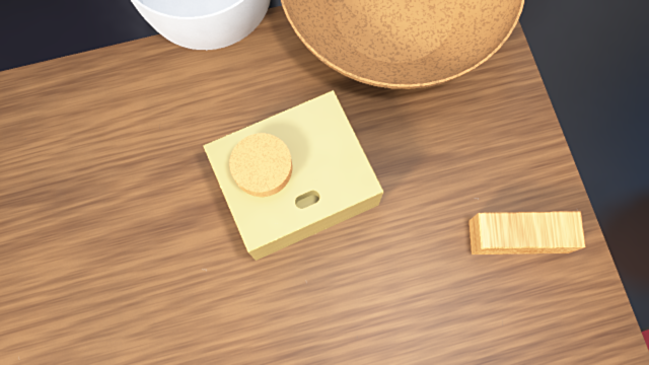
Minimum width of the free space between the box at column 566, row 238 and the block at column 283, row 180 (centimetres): 6.1 cm
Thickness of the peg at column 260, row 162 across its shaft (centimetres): 3.7 cm
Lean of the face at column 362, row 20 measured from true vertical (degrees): 90°
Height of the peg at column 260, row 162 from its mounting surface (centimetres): 1.2 cm
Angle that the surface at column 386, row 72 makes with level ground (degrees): 39°
